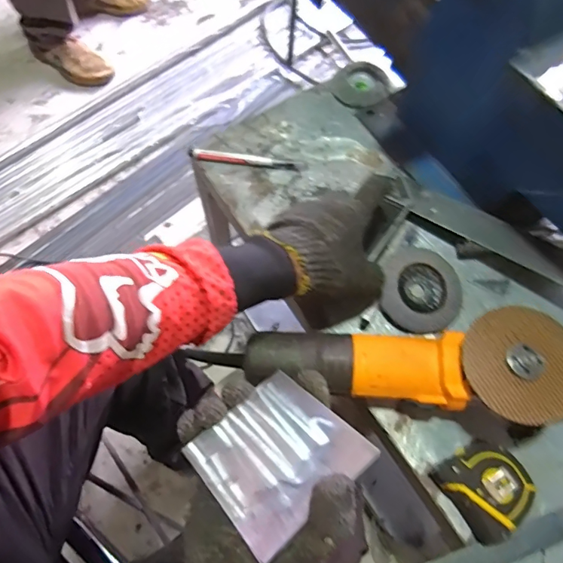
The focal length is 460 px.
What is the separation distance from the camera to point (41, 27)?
1.184 meters

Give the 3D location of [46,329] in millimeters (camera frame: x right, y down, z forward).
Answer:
(-141, 29, 275)

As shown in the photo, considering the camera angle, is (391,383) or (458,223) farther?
(458,223)

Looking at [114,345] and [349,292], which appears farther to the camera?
[349,292]

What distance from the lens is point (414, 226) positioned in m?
0.537

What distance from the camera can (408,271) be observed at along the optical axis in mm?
511

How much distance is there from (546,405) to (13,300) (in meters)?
0.403

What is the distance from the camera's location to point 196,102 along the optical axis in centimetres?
125.7

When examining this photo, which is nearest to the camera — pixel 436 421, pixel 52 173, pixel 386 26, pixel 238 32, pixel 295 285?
pixel 295 285

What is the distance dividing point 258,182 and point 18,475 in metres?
0.401

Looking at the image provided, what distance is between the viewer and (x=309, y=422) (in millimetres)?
343

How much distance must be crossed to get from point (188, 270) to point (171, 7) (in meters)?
1.355

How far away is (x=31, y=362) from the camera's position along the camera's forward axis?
0.270 meters

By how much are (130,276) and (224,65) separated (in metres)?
1.148

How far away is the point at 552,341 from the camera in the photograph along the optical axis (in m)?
0.403

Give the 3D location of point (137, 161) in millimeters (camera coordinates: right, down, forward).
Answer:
(-374, -312, 1193)

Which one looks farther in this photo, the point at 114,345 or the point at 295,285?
the point at 295,285

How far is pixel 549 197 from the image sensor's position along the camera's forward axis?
0.452 meters

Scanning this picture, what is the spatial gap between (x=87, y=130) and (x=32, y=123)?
15.9cm

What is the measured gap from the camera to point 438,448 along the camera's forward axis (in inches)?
17.98

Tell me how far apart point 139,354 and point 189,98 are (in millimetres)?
1093

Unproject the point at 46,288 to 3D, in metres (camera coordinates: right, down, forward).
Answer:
(-0.144, 0.004, 0.280)

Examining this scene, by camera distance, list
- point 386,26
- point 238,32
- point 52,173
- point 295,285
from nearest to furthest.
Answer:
point 295,285
point 386,26
point 52,173
point 238,32
